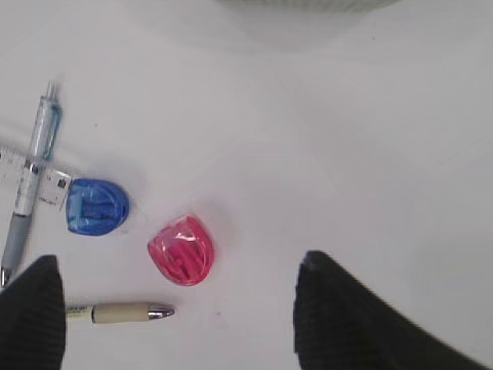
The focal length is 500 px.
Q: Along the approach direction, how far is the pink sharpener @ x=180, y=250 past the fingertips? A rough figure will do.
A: 0.17 meters
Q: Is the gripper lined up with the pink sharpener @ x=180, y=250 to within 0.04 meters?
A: no
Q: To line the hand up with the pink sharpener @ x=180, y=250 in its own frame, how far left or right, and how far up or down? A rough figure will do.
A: right 0.01 meters, then down 0.11 meters
